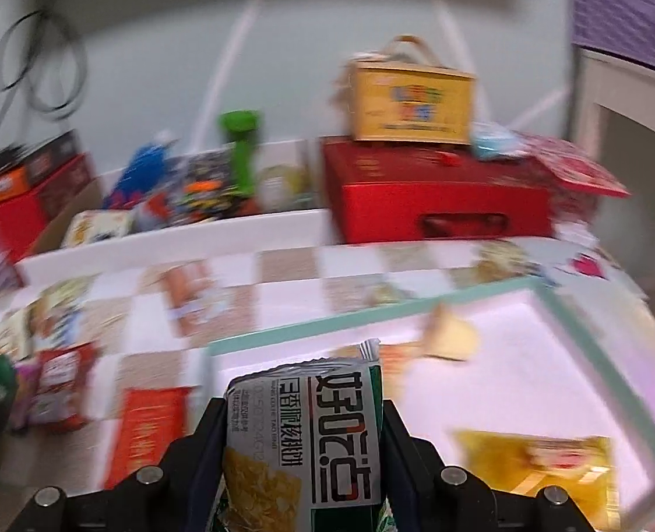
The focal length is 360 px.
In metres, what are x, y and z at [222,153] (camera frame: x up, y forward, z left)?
(0.200, 0.586, 0.178)

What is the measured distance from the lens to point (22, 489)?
0.500ft

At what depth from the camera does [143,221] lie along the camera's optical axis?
0.512m

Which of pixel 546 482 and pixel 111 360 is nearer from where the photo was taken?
pixel 546 482

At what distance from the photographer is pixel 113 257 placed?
364mm

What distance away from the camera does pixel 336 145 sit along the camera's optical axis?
1.915 feet

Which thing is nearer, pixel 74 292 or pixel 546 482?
pixel 546 482

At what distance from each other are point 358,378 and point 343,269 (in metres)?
0.247

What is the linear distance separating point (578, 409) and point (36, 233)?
0.716 meters

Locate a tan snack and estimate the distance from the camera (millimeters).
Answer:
(451, 339), 238 millimeters

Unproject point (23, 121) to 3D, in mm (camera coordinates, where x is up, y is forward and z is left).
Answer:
(329, 494, 603)

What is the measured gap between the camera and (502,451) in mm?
160

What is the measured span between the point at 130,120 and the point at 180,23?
20.7 centimetres

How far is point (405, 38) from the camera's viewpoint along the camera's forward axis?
51.6cm

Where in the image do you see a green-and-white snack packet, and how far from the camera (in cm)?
(307,461), 8.7 cm

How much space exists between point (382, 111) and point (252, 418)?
54.0cm

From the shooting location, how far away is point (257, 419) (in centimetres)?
9.4

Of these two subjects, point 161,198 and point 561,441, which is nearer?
point 561,441

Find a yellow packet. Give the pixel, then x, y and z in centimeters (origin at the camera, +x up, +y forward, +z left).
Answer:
(547,464), at (-9.4, 13.6, -11.5)

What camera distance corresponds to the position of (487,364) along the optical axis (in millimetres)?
252
